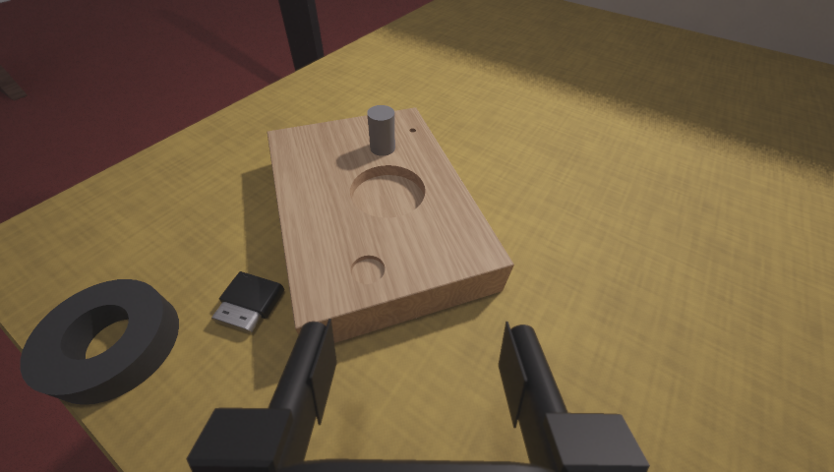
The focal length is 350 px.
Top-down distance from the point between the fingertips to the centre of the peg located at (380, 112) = 0.181 metres
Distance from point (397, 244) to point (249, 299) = 0.099 metres
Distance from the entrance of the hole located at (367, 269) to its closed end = 0.004 metres
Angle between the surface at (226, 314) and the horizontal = 0 degrees
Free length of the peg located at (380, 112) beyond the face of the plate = 0.032 metres
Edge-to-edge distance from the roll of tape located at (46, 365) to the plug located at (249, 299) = 0.021 metres
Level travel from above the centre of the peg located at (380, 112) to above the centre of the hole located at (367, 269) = 0.117 metres
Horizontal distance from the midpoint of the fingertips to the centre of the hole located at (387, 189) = 0.133 metres
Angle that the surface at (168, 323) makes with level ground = 90 degrees
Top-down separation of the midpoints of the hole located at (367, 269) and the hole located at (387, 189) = 0.069 metres
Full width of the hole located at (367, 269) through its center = 0.020 metres
